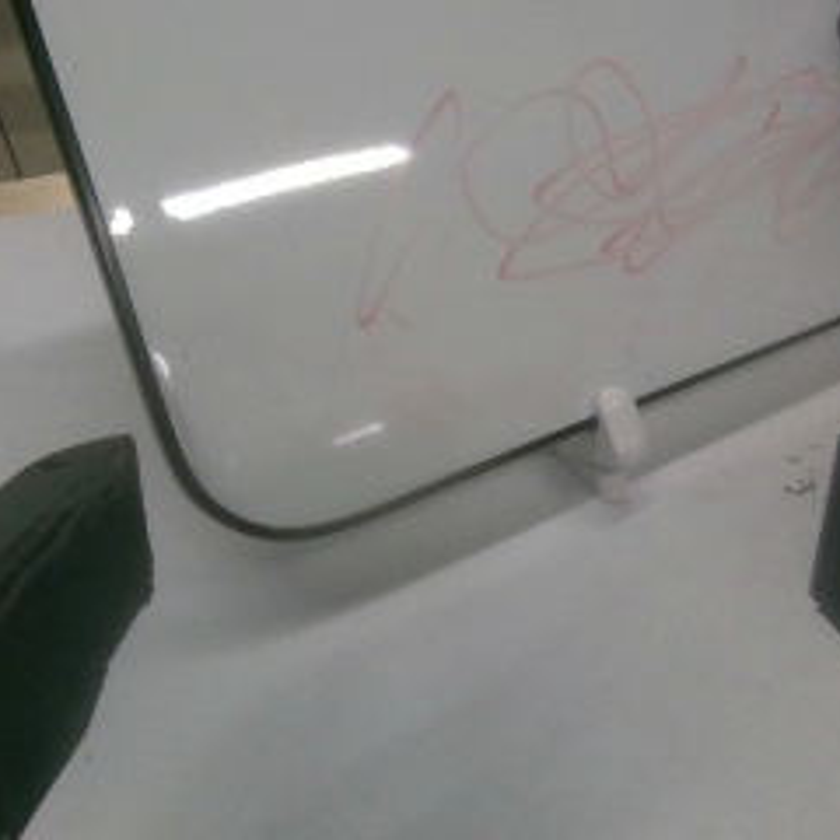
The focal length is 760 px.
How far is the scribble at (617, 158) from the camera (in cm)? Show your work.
Real size ≈ 6.6 cm
Edge pixels: (599, 60), (639, 274)
Size in the image = sqrt((639 - 599)^2 + (274 - 60)^2) = 218 px
Depth = focal length * real size / size in the image = 760 * 6.6 / 218 = 23.0 cm
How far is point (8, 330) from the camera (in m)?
0.29
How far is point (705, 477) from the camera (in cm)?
24.4
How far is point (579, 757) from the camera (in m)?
0.17
